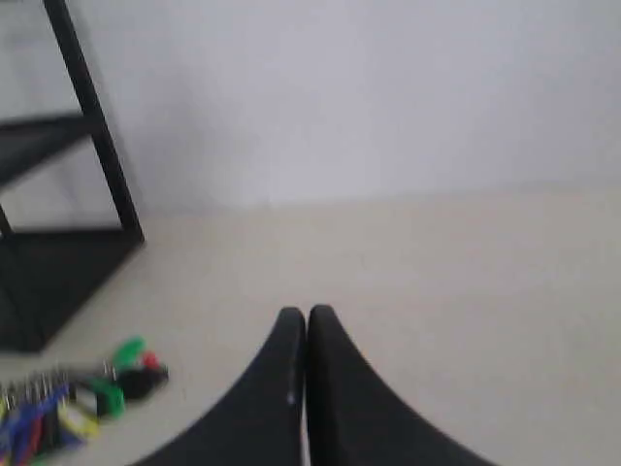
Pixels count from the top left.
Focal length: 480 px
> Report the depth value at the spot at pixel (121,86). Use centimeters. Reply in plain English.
It's roughly 68.8 cm from the lens.
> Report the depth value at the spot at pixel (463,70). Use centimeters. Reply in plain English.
It's roughly 59.9 cm from the lens.
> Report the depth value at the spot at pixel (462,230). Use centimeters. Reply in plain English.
It's roughly 60.2 cm from the lens.
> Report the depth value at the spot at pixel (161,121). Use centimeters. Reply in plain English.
It's roughly 70.1 cm from the lens.
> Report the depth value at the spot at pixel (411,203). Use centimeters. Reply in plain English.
It's roughly 69.3 cm from the lens.
